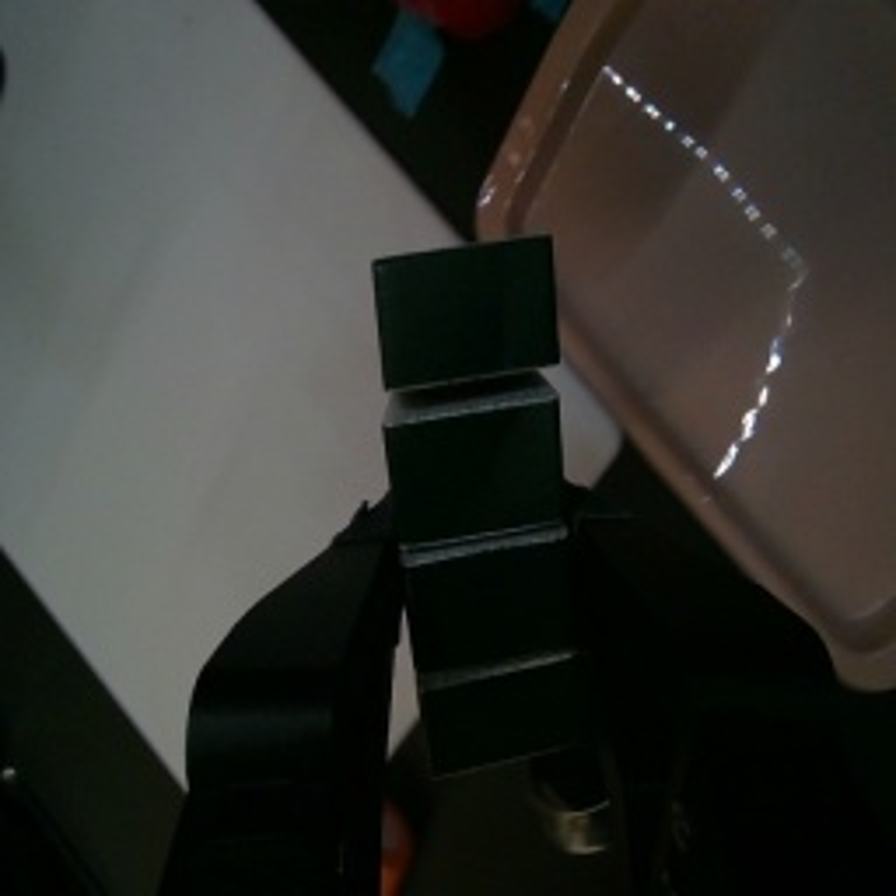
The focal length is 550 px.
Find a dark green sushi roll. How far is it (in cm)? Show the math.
Pixel: (477, 351)
Opposite edges: (379, 325), (556, 302)
Apparent size = √((556 − 379)² + (325 − 302)²) = 178 px
Actual size ≈ 3.4 cm
Depth = focal length × actual size / apparent size = 550 × 3.4 / 178 = 10.5 cm
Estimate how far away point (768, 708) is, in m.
0.071
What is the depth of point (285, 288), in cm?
27.2
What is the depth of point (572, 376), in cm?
23.7
